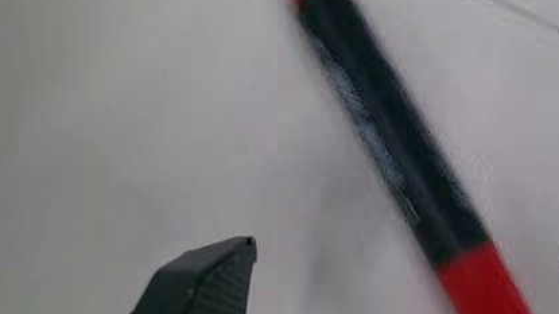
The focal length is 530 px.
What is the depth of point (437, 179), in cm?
14.9
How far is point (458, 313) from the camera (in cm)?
14.9
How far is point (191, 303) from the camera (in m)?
0.071
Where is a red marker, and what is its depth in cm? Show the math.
Position in the image: (404, 173)
Opposite edges: (386, 185), (443, 155)
Span in the image = √((443 - 386)² + (185 - 155)²) = 64 px
Physical span ≈ 1.9 cm
Distance from the camera = focal length · physical span / span in the image = 530 · 1.9 / 64 = 15.7 cm
